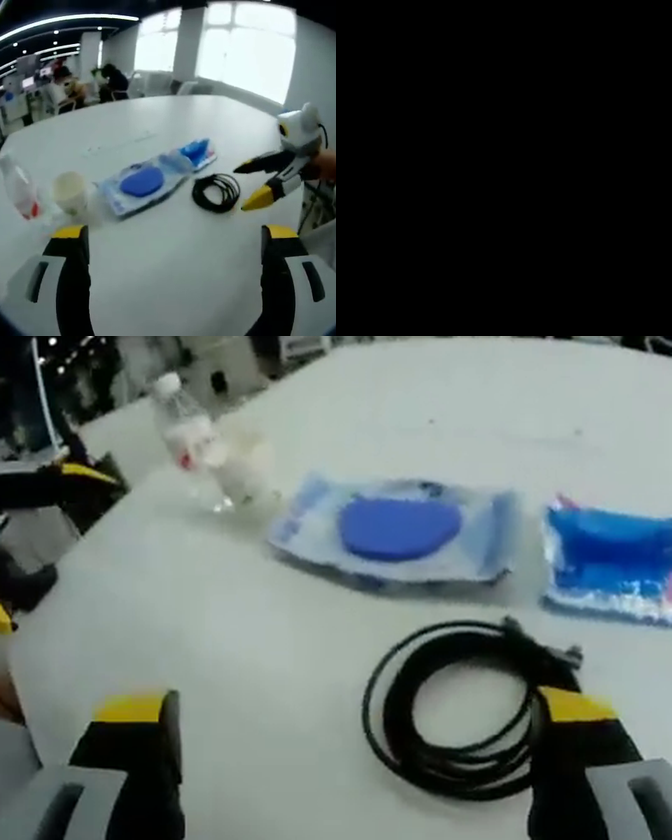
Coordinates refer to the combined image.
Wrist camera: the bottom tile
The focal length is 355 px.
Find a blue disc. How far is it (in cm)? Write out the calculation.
Location: (394, 530)
Edge pixels: (339, 528), (456, 531)
Size in the image = √((456 − 339)² + (531 − 528)²) = 117 px
Physical size ≈ 10.2 cm
Distance from the camera = focal length × physical size / size in the image = 355 × 10.2 / 117 = 30.9 cm
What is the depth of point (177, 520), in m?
0.43
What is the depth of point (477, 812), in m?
0.13
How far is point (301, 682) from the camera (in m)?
0.22
